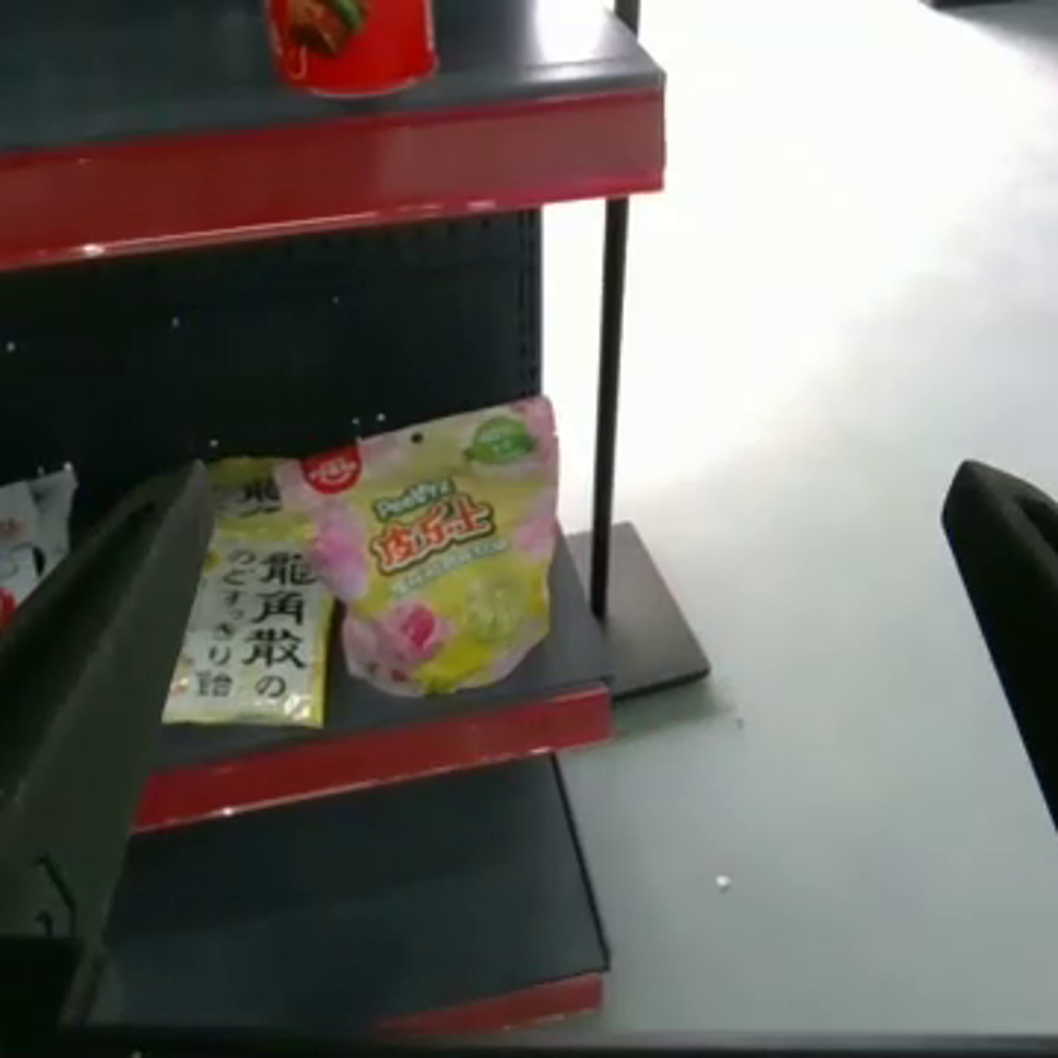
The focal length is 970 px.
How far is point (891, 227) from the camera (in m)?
2.109
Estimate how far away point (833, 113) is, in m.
2.460
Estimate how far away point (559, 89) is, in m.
0.375
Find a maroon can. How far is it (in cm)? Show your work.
Location: (374, 57)
Edge pixels: (274, 48), (433, 48)
Span in pixels = 433 - 274 = 159 px
Actual span ~ 6.0 cm
Depth = focal length * actual span / span in pixels = 970 * 6.0 / 159 = 36.6 cm
